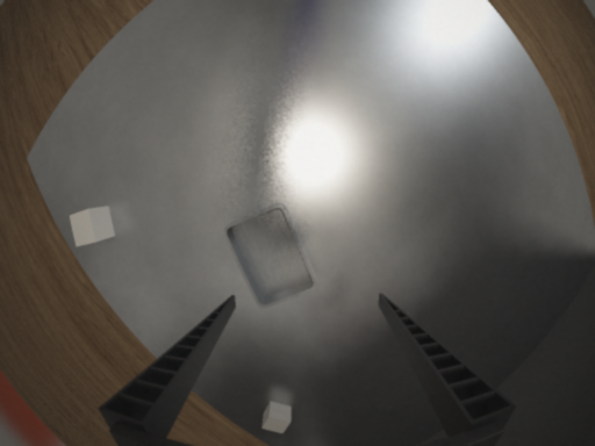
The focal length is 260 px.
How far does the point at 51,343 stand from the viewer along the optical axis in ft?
4.292

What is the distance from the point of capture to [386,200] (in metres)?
0.296

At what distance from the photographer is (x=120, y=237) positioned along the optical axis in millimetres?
299

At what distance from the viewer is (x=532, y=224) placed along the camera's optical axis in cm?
30.3

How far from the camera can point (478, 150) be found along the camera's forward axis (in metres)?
0.287

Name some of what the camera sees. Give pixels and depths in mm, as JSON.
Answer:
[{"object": "tray", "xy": [271, 256], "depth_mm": 301}, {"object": "cube", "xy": [277, 417], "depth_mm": 306}]

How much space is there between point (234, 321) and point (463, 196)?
0.342 m

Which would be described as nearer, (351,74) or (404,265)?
(351,74)

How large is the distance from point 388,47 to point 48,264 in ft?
7.029

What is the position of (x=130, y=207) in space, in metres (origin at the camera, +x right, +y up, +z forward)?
(-0.218, 0.021, 0.294)

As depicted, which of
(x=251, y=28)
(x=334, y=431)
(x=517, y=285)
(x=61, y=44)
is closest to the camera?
(x=251, y=28)

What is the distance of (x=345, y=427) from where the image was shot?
0.348 meters

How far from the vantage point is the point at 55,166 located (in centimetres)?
28.3

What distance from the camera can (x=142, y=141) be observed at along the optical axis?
0.282 meters

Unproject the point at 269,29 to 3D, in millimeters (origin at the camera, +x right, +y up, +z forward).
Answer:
(-36, 243, 265)

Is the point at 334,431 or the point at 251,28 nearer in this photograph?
the point at 251,28

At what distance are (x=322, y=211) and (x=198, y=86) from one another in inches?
8.54

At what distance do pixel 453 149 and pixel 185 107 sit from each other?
1.124ft
